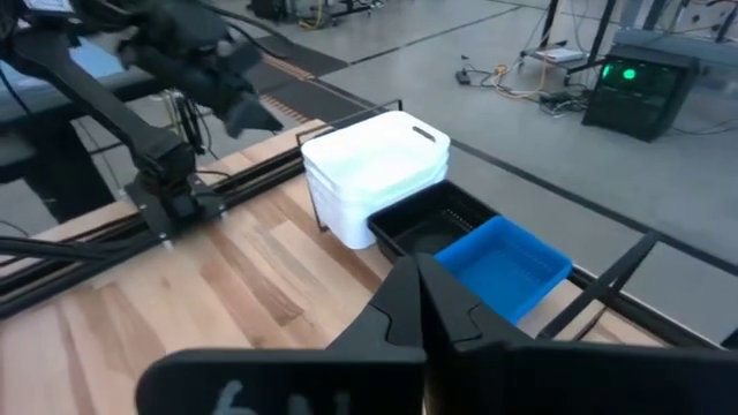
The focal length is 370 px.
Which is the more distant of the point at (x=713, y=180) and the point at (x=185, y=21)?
The point at (x=713, y=180)
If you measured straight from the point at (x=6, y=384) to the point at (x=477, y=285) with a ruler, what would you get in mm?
621 millimeters
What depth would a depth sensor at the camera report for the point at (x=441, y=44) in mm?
4056 millimeters
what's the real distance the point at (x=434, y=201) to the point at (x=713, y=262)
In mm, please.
1800 millimeters
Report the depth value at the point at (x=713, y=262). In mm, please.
1655 millimeters
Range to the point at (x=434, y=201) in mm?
591 millimeters
